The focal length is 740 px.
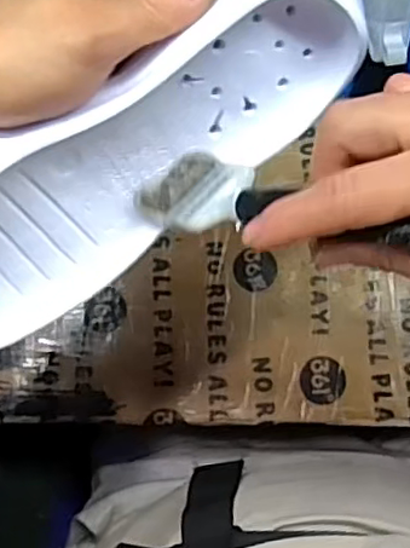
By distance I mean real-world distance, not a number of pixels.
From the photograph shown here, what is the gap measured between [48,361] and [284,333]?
0.172 m

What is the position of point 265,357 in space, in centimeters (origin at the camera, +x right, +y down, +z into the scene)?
(4.4, 6.0, 53.1)

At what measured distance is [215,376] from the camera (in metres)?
0.531

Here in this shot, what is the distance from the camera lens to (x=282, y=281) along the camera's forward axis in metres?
0.540

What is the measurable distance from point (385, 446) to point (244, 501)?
247 mm

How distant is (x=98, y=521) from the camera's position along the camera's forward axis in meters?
0.561

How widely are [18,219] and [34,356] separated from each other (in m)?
0.239

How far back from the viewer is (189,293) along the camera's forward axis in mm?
542

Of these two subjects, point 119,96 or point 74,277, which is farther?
point 74,277

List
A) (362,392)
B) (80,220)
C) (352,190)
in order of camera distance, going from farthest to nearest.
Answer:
1. (362,392)
2. (80,220)
3. (352,190)

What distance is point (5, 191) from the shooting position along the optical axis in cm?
31.0

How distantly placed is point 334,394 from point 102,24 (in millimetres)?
334

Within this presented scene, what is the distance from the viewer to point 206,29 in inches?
11.66

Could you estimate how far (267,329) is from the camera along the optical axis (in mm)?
535

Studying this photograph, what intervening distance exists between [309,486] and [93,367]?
0.590ft

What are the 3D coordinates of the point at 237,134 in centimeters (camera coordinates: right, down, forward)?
(1.5, -6.5, 34.2)

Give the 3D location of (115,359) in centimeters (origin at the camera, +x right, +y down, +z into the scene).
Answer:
(-6.5, 6.2, 53.5)

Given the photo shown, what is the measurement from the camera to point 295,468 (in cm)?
48.7

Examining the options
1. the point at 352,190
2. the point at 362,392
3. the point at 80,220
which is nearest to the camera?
the point at 352,190

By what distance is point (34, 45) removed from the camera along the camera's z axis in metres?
0.269

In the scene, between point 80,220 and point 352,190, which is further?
point 80,220

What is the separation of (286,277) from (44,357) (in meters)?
0.186

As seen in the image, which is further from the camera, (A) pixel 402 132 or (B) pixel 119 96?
(B) pixel 119 96
